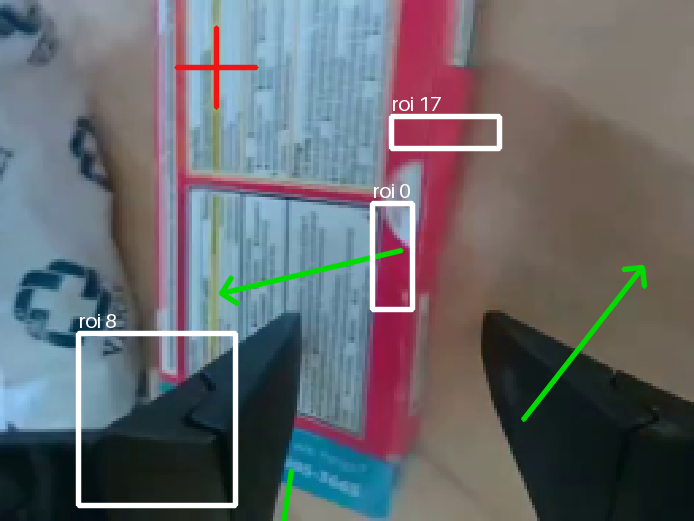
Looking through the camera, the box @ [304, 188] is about 0.106m away.
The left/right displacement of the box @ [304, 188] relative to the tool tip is 0.023m left.
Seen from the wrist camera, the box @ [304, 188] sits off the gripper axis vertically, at 0.033m up.
